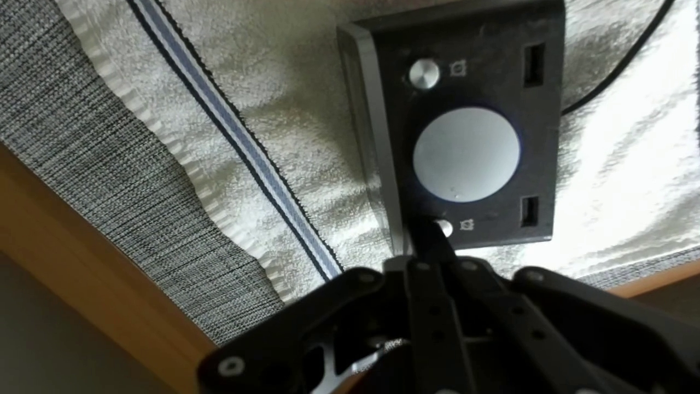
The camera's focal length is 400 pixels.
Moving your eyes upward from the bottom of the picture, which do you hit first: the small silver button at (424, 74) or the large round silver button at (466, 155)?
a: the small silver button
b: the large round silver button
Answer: b
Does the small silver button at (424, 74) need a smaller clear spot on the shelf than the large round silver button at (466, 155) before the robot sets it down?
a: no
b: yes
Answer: b
